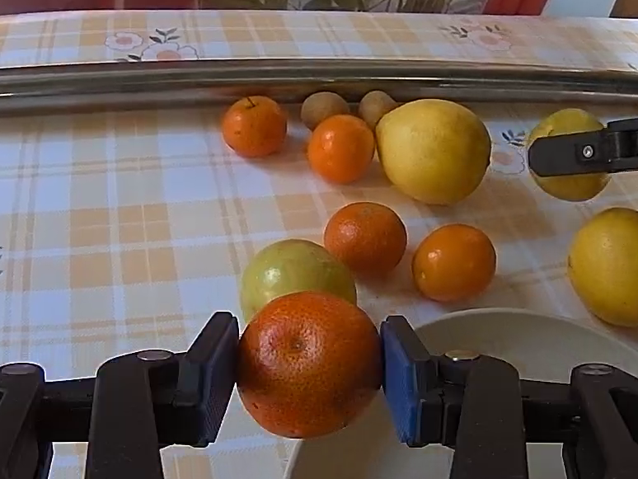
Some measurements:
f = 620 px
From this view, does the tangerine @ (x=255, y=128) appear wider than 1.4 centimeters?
yes
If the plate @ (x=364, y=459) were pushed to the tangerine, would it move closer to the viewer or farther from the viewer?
farther
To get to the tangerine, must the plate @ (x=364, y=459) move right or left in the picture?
left
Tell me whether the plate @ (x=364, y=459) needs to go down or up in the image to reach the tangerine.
up
